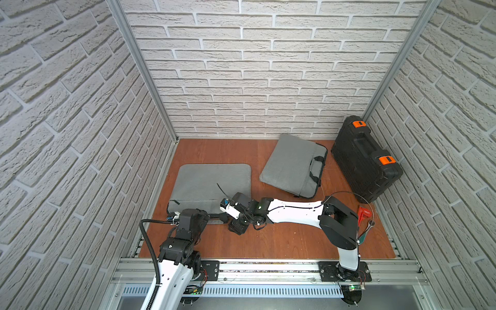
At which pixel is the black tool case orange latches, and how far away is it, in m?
(367, 169), 0.842 m
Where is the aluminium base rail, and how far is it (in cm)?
(133, 271), 76.8 cm
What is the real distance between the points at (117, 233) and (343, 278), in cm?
91.2
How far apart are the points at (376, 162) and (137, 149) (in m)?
1.06
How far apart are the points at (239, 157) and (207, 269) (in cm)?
59.3
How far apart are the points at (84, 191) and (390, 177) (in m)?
1.09
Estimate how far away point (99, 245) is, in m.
0.67
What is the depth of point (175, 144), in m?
1.25
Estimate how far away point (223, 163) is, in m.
1.11
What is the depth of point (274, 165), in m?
1.06
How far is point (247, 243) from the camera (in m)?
0.83
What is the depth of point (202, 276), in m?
0.74
